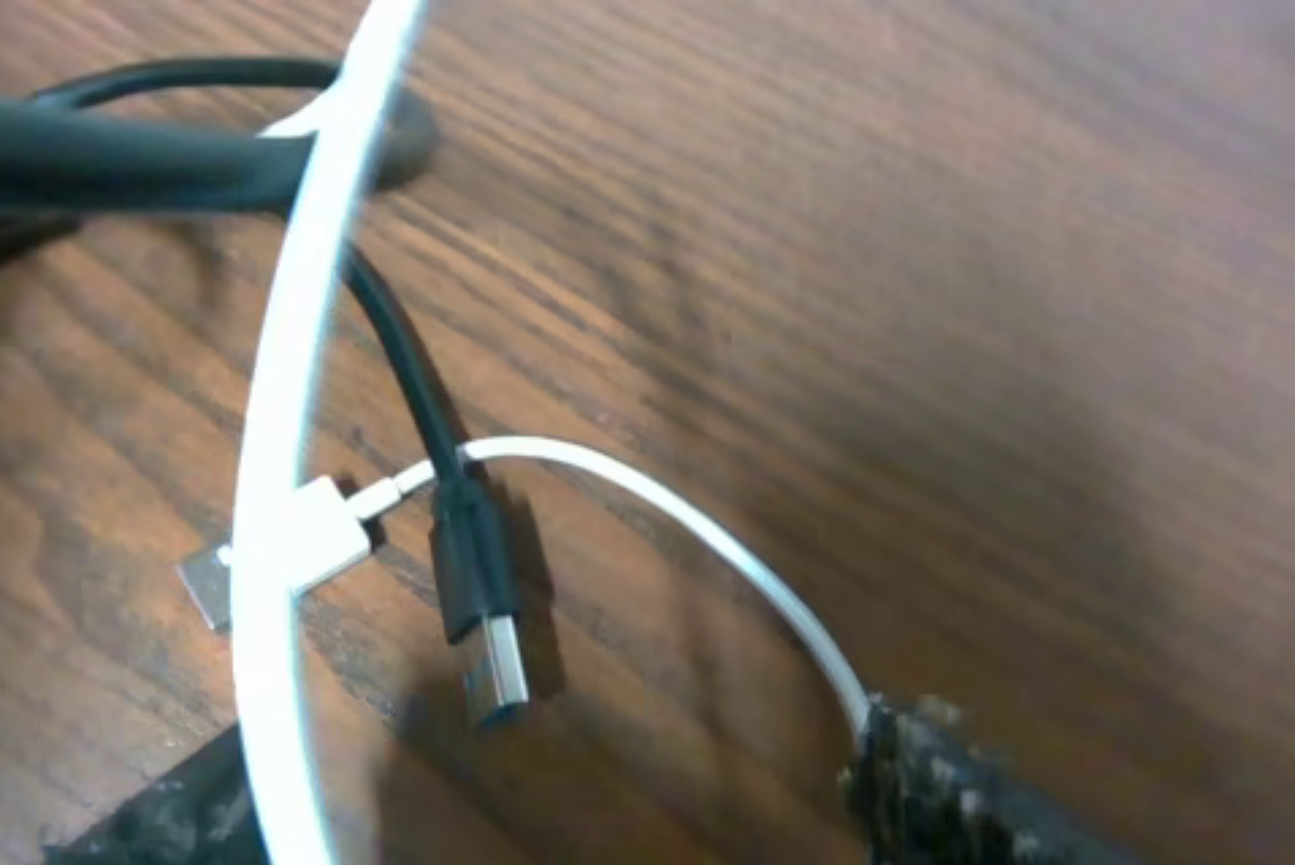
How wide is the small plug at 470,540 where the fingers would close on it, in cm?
1.2 cm
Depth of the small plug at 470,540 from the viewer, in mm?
133 mm
